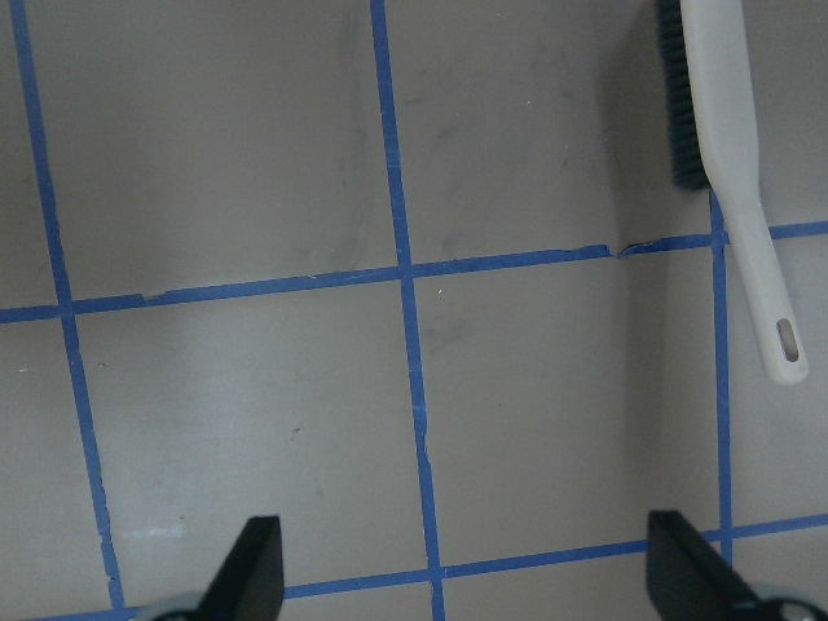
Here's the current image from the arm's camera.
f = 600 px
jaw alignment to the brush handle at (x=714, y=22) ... Right: 17.8 cm and up: 22.2 cm.
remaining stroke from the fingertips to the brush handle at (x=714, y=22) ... 24.1 cm.
